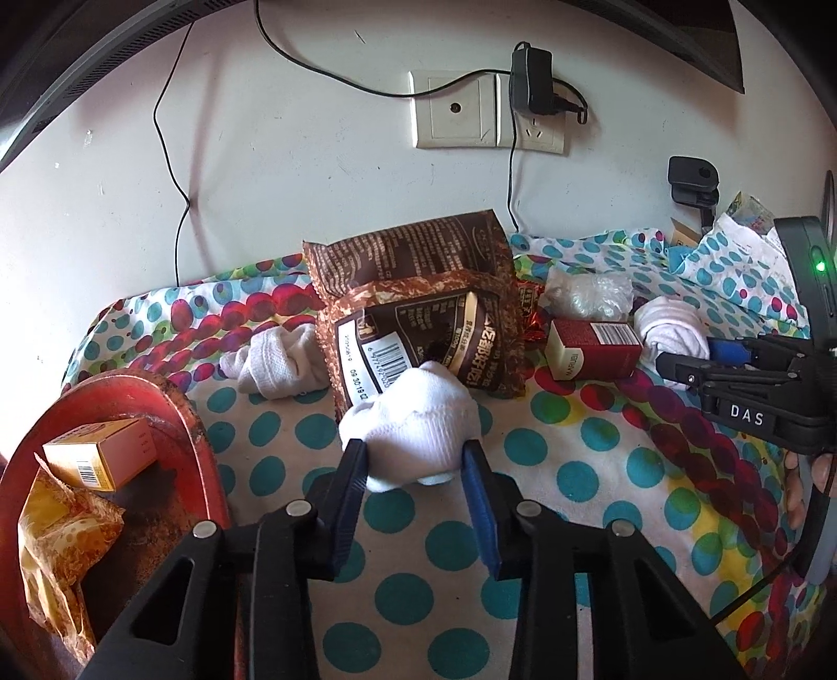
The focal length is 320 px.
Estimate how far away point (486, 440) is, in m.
0.167
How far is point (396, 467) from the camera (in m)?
0.113
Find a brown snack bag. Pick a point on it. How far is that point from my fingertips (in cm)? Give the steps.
Where the fingertips would meet: at (412, 443), depth ≈ 13.1 cm
Brown snack bag: at (408, 296), depth ≈ 14.8 cm
Forward = object depth - fingertip depth = 14.8 - 13.1 = 1.7 cm
Right of the fingertips ≈ -0.2 cm
Down from the fingertips ≈ -6.5 cm
Straight-line distance = √(forward² + right² + down²) = √(1.7² + (-0.2)² + (-6.5)²) = 6.7 cm
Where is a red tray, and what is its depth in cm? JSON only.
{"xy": [178, 492], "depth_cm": 14.2}
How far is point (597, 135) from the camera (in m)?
0.268
